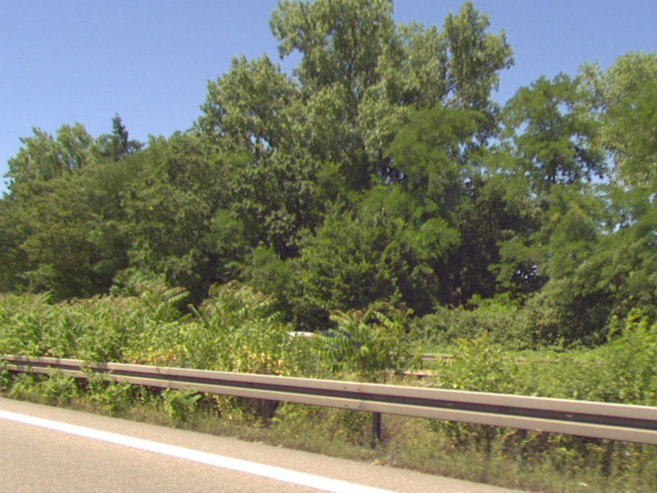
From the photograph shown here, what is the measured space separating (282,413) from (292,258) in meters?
39.8

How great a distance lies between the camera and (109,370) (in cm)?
1211

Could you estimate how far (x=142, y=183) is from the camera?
222ft

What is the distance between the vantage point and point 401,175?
53.7m

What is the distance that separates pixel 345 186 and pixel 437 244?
1240 centimetres

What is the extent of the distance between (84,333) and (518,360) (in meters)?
8.87

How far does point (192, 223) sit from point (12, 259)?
26575mm

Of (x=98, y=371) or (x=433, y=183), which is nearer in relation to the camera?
(x=98, y=371)

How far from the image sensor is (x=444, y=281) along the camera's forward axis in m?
47.3

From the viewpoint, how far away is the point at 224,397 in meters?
10.1

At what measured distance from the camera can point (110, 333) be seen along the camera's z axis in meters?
12.8

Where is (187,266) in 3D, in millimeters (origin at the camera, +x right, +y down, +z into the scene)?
(-9917, 1429, 53059)

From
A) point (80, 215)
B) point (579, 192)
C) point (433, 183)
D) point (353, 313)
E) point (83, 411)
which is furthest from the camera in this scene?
point (80, 215)

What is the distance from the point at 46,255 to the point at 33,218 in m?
3.42

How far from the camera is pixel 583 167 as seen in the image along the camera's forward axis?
41.8 m

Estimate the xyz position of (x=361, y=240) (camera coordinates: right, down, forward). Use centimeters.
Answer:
(204, -33, 4306)

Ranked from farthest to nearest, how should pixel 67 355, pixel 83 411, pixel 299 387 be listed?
pixel 67 355
pixel 83 411
pixel 299 387

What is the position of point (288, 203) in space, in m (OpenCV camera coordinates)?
(-2.75, -2.94, 52.83)

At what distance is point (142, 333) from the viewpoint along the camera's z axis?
44.3 feet

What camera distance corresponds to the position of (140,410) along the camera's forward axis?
11.5 meters

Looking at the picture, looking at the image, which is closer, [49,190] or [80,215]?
[80,215]

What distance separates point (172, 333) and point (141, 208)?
4467 cm

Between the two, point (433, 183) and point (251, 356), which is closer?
point (251, 356)
